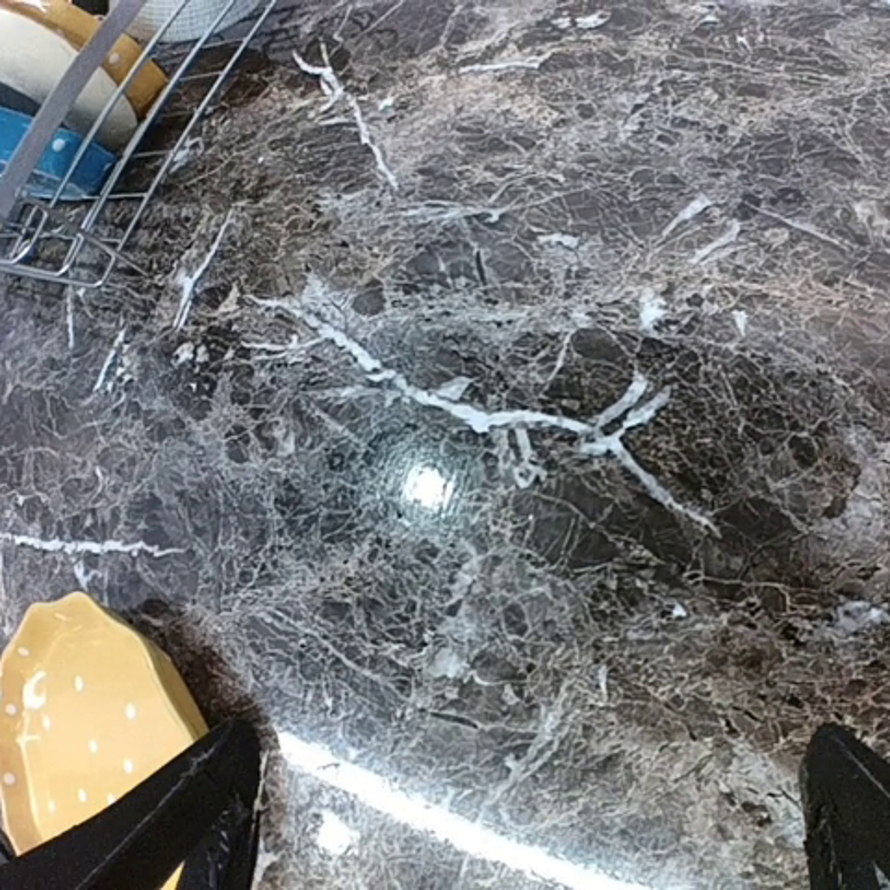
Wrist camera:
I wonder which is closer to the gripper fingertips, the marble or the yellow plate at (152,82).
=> the marble
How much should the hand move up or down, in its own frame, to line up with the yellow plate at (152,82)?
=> up by 16.1 cm
